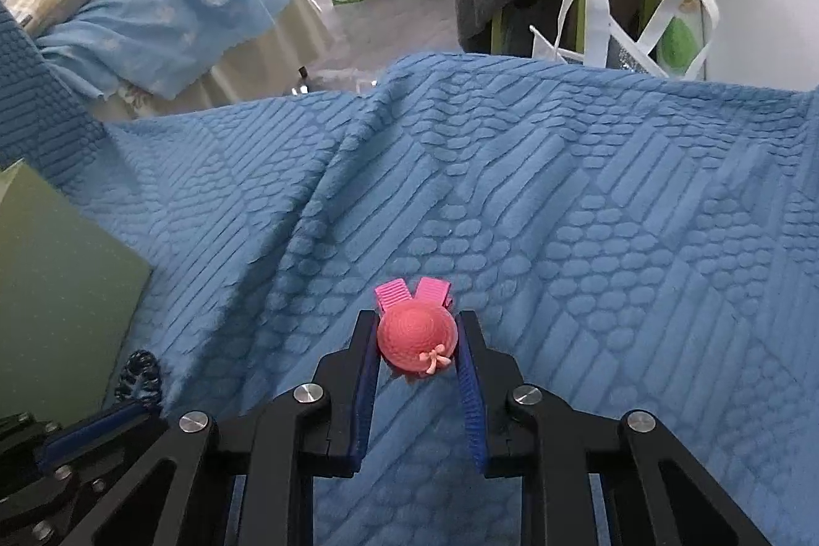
Prompt: How wide should I open the fingers to get around the pink hat-shaped hair clip?
Response: 2.4 centimetres

Prompt: Estimate depth: the pink hat-shaped hair clip.
A) 10.9 centimetres
B) 6.5 centimetres
Response: A

